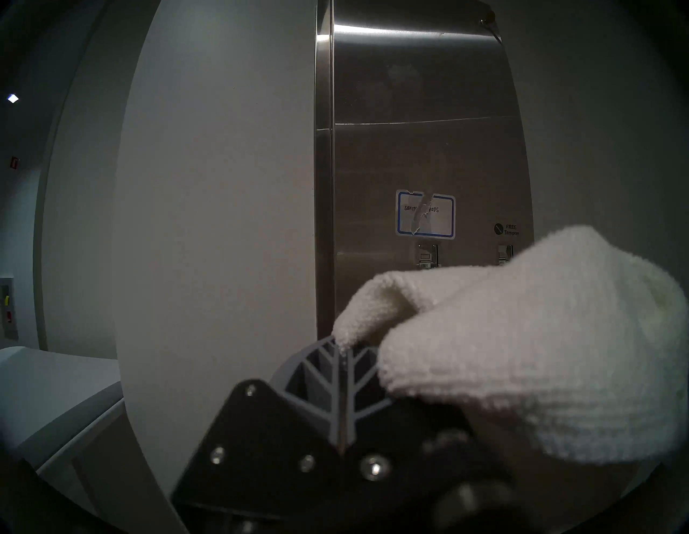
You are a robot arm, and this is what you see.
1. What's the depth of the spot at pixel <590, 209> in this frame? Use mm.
The z-distance from the camera to the spot at pixel <590, 209> is 446 mm.
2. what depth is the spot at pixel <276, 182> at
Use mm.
The distance from the camera to the spot at pixel <276, 182> is 348 mm.
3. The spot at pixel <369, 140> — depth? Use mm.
In this image, the depth of the spot at pixel <369, 140> is roughly 320 mm.
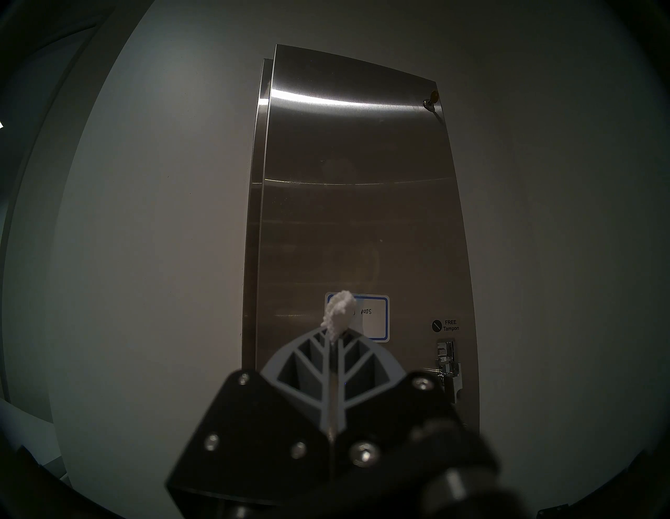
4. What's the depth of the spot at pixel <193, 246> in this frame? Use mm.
The z-distance from the camera to the spot at pixel <193, 246> is 353 mm.
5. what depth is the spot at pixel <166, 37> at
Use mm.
The distance from the camera to the spot at pixel <166, 37> is 415 mm.
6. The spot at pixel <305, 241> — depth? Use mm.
In this image, the depth of the spot at pixel <305, 241> is roughly 319 mm.
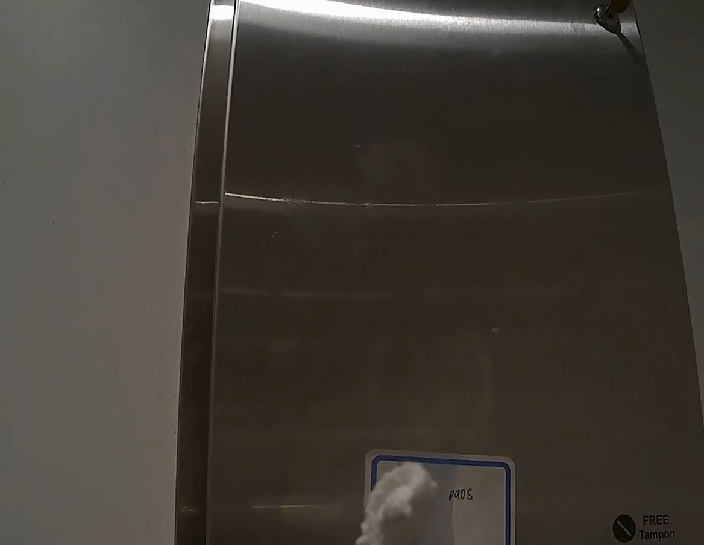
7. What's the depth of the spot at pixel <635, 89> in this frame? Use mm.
The z-distance from the camera to the spot at pixel <635, 89> is 452 mm.
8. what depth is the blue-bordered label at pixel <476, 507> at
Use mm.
The distance from the camera to the blue-bordered label at pixel <476, 507> is 294 mm.
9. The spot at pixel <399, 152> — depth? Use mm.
In this image, the depth of the spot at pixel <399, 152> is roughly 375 mm.
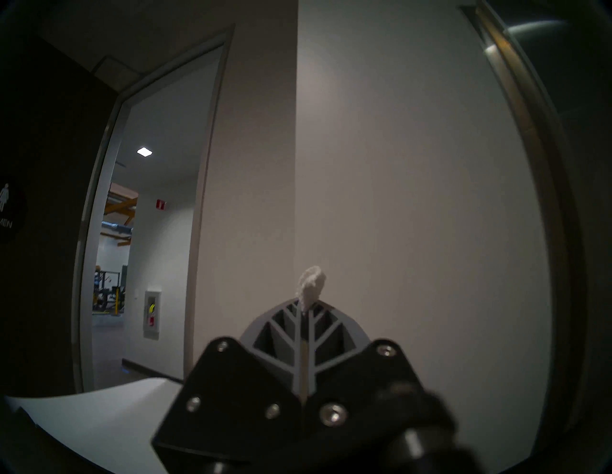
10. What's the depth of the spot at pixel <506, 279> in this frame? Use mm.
The z-distance from the camera to the spot at pixel <506, 279> is 233 mm.
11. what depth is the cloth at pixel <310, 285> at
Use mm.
The distance from the camera to the cloth at pixel <310, 285> is 115 mm.
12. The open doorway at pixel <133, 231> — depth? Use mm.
In this image, the depth of the open doorway at pixel <133, 231> is roughly 3478 mm.
